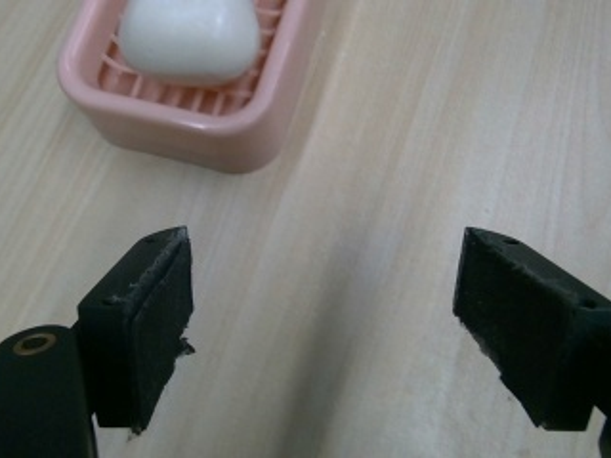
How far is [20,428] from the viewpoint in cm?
4.9

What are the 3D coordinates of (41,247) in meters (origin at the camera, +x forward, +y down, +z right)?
(0.164, 0.007, -0.108)

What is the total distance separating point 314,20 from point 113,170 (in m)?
0.10

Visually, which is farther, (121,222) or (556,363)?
(121,222)

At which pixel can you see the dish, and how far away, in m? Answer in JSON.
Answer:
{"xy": [199, 130], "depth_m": 0.143}

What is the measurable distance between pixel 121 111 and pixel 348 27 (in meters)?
0.11

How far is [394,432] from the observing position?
5.85 inches

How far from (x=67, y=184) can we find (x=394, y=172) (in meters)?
0.14

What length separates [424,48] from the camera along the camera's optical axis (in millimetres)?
185

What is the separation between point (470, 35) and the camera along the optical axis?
18.6 cm

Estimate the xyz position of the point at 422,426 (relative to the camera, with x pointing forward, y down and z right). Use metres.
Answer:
(0.149, 0.071, 0.042)

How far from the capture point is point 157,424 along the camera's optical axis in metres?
0.15

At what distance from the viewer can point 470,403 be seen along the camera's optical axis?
0.494 ft

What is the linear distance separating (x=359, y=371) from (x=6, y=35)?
0.22 metres

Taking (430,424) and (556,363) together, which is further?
(430,424)

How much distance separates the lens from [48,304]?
0.16 metres

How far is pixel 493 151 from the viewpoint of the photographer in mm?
173
